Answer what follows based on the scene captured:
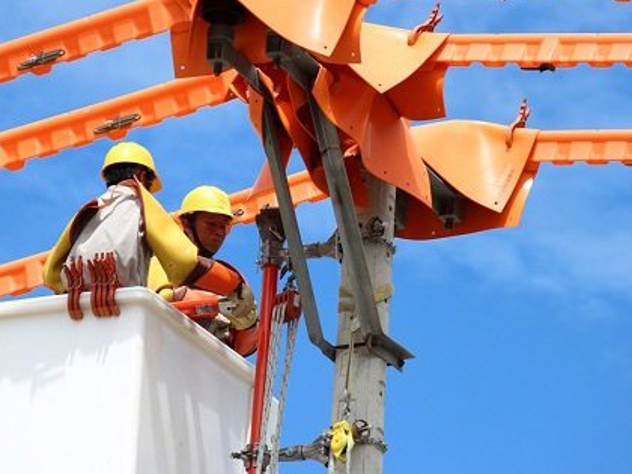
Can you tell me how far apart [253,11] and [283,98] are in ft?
4.78

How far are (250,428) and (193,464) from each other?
79 centimetres

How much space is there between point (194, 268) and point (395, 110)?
2249 millimetres

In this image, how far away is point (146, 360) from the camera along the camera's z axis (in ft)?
57.6

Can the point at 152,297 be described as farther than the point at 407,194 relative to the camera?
No

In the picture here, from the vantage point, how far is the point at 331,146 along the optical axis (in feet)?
61.9

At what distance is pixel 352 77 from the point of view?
19.2 meters

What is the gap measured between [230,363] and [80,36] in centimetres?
306

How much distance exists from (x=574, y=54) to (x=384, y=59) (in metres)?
1.84

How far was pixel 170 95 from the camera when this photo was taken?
2147cm

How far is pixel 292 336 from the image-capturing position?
1908 cm

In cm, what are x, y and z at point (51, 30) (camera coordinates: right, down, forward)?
(-203, -158, 2030)

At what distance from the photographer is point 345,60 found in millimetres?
18069

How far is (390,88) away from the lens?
63.2 ft

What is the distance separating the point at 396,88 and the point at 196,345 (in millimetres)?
2680

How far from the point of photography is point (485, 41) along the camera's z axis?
20.4 meters

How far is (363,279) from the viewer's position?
19165 mm

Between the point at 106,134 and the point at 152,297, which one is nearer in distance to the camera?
the point at 152,297

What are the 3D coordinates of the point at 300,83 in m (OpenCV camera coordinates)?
(-0.11, -1.08, 18.69)

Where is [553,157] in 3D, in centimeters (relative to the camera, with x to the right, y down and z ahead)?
(188, -63, 2101)
